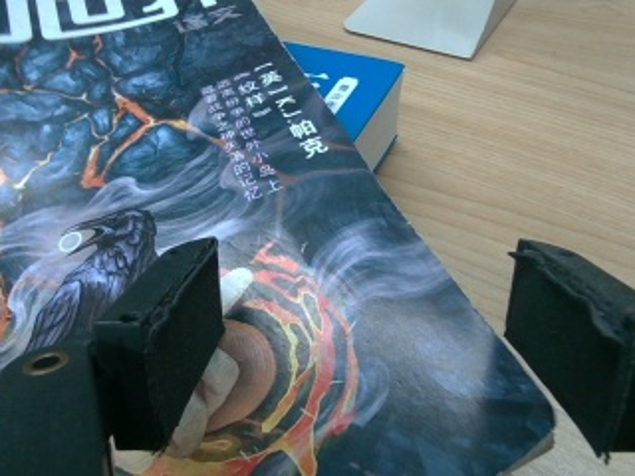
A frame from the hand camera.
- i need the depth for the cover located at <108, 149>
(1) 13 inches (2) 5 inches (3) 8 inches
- 2
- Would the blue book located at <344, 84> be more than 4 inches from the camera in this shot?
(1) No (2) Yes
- 2
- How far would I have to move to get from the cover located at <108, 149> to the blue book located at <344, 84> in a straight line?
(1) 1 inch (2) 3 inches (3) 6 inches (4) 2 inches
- 2
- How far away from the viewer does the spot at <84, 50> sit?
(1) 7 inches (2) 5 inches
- 1
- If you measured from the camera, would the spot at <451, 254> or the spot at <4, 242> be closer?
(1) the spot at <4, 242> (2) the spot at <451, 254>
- 1
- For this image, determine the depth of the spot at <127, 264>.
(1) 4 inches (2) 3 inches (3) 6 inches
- 1
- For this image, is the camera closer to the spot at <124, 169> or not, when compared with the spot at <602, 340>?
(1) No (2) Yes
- 1
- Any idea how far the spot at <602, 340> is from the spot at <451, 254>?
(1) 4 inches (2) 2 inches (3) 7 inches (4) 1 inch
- 1
